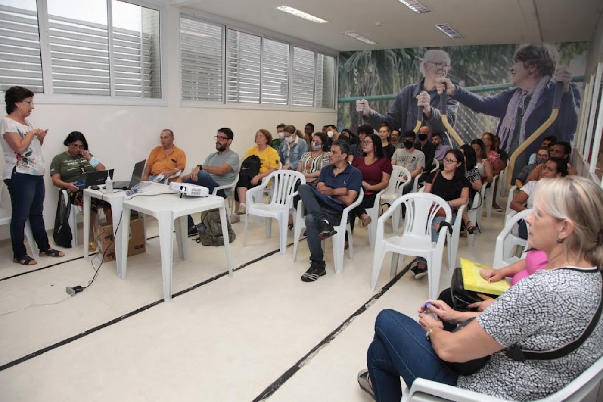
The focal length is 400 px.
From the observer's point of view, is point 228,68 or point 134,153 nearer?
point 134,153

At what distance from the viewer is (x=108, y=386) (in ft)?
6.61

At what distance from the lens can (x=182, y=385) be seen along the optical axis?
2.03m

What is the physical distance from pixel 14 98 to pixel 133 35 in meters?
2.10

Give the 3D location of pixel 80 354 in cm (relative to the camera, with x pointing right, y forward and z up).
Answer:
(-124, 226, -86)

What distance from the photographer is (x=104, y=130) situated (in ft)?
15.4

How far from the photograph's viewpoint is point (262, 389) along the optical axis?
202cm

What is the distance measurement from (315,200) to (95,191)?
190cm

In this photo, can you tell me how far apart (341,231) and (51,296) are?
2.30 meters

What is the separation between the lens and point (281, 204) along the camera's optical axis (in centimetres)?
425

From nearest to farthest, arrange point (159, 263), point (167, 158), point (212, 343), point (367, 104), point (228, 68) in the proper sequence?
point (212, 343) < point (159, 263) < point (167, 158) < point (228, 68) < point (367, 104)

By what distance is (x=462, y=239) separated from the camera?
4715 millimetres

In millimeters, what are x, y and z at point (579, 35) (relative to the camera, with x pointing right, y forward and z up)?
(4624, 6684, 2754)

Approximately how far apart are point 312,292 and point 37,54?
3690mm

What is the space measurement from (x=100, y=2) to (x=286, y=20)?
8.86 ft

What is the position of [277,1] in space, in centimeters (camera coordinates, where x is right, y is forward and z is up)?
(-31, 513, 255)

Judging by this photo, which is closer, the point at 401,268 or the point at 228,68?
the point at 401,268

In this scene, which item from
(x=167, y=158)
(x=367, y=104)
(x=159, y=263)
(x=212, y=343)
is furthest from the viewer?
(x=367, y=104)

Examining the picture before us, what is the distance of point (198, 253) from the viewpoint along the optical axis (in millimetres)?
3963

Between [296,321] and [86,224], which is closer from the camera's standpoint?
[296,321]

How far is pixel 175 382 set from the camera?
6.73 feet

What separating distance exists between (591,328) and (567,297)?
0.37ft

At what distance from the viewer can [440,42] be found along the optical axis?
7793 millimetres
